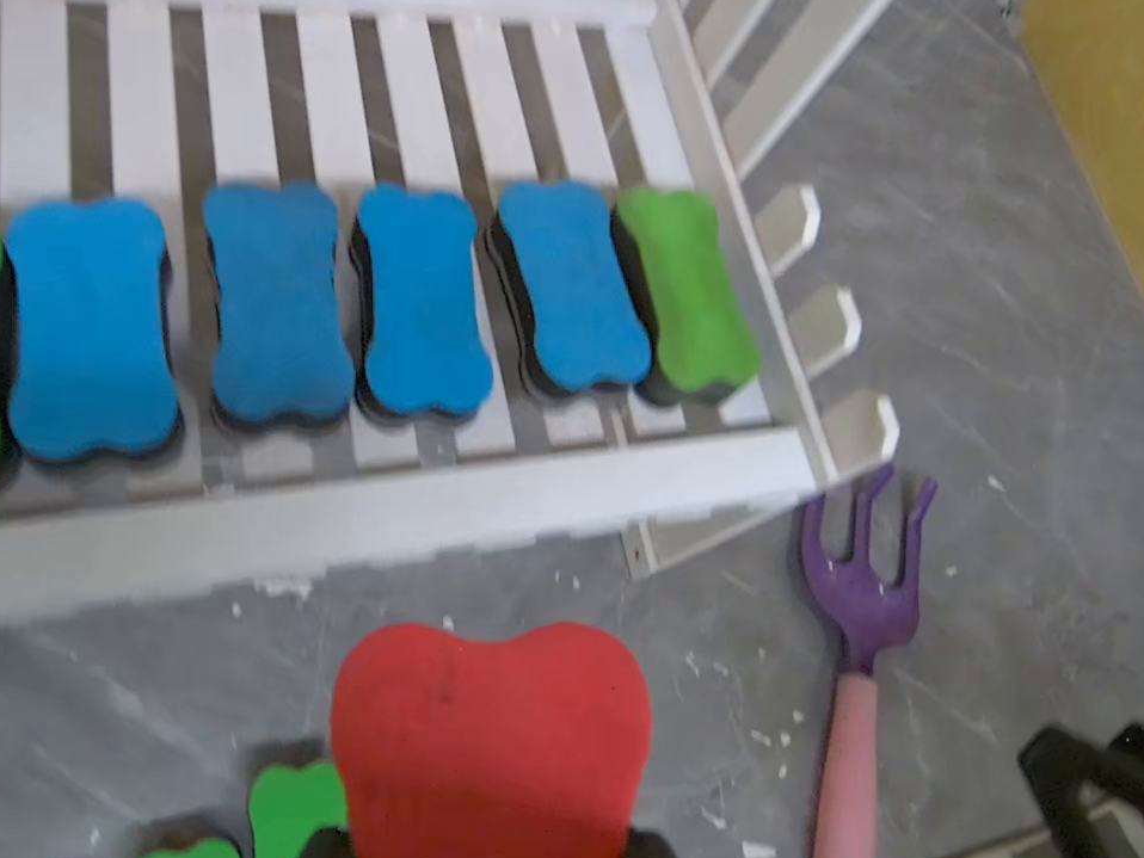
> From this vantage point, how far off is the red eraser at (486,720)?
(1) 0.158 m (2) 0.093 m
2
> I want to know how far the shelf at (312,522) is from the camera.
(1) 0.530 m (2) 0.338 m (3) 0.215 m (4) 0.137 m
3
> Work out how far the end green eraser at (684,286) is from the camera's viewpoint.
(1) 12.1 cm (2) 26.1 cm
2
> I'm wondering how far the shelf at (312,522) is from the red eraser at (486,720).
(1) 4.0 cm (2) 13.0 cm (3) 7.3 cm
2
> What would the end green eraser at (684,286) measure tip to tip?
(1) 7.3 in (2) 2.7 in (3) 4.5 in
2
